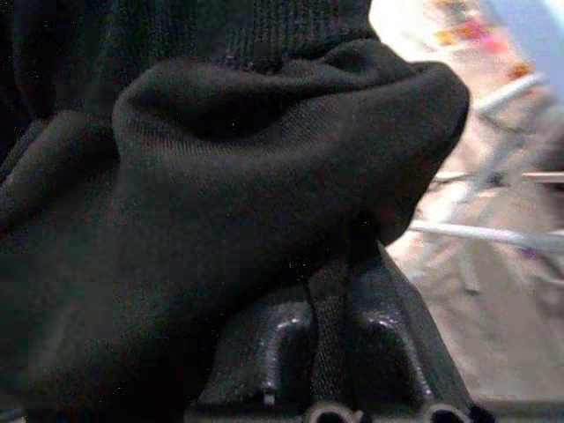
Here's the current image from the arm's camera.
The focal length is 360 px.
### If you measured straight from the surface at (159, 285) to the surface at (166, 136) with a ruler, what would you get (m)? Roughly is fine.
0.03 m

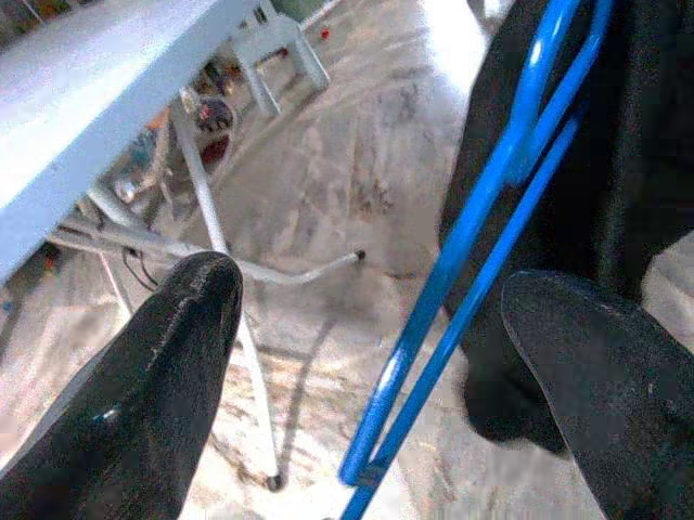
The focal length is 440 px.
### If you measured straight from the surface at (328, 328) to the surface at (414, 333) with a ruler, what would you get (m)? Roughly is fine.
0.91 m

